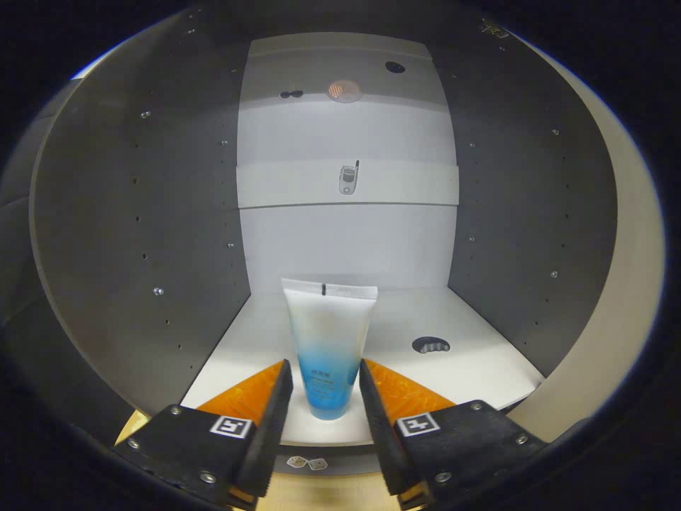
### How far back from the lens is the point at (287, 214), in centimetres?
32.7 centimetres

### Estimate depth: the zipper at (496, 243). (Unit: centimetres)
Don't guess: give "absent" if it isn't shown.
absent

